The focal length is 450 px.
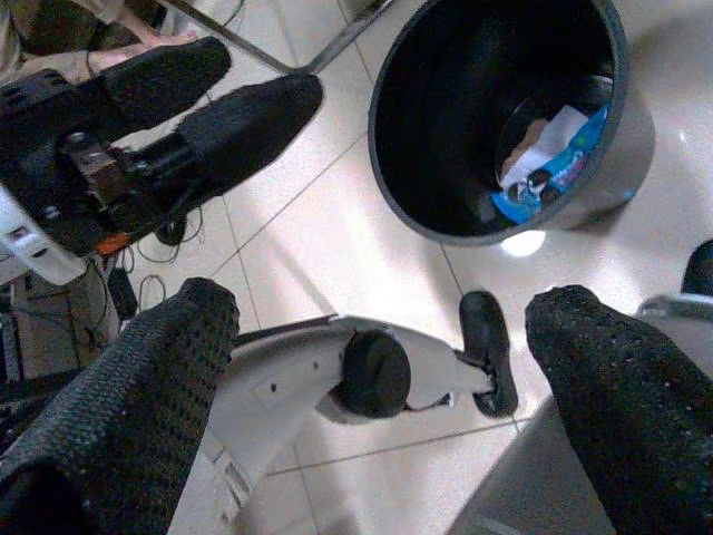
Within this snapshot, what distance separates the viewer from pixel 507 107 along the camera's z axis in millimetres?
617

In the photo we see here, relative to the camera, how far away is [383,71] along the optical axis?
501 mm

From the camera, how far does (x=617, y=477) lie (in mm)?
70

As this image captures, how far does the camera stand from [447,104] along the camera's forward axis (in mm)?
591

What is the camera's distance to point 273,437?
1.009 ft

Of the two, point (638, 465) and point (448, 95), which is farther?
point (448, 95)

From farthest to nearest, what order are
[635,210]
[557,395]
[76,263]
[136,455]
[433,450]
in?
[433,450]
[635,210]
[76,263]
[557,395]
[136,455]

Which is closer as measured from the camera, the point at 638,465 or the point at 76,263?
the point at 638,465

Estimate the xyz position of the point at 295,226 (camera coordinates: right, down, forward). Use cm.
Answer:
(-12.7, -7.5, 95.5)

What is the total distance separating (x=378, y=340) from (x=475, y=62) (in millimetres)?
383

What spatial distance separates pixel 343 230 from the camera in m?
0.853

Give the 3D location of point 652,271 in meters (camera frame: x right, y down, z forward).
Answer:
(0.360, 0.011, 0.544)

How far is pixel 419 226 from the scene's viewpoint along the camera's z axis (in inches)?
19.06

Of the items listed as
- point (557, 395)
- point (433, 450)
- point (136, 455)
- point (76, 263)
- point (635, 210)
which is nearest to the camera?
point (136, 455)

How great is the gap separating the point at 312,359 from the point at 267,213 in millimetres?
714

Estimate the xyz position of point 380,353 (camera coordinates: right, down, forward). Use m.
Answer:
(0.021, 0.080, 0.392)

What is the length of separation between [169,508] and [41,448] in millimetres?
23

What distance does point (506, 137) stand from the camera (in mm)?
630

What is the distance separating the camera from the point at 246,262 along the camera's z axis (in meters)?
1.110

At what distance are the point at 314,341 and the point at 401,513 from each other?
580mm

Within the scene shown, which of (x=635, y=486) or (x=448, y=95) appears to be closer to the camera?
(x=635, y=486)

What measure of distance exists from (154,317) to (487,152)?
62.2 centimetres

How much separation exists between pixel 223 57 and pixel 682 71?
564mm
